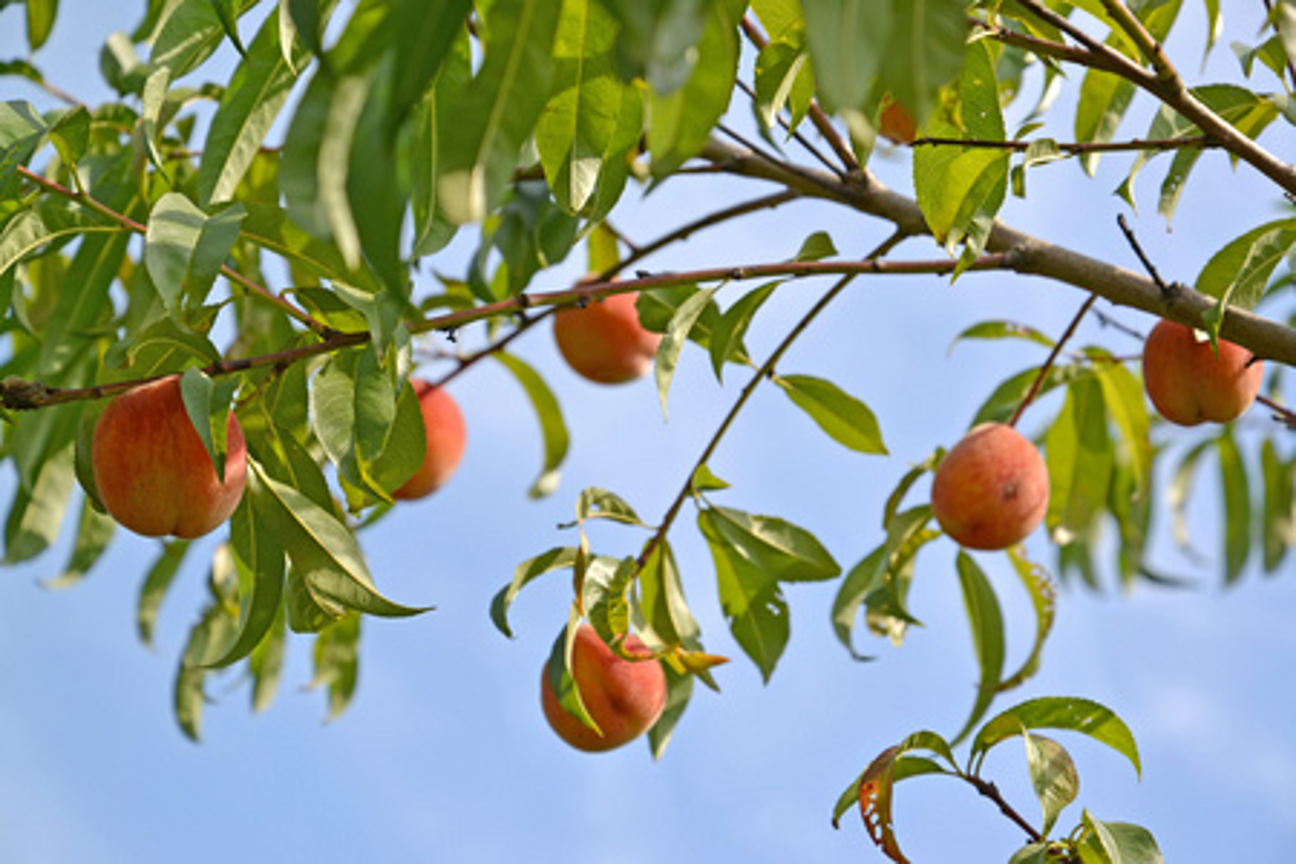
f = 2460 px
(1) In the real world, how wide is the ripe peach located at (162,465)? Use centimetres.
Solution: Around 7 centimetres
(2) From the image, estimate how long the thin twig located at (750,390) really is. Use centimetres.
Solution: Around 21 centimetres
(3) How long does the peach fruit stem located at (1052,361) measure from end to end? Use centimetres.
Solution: Around 8 centimetres
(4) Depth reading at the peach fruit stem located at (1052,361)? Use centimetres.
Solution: Around 127 centimetres
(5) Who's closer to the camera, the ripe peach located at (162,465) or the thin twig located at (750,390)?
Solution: The ripe peach
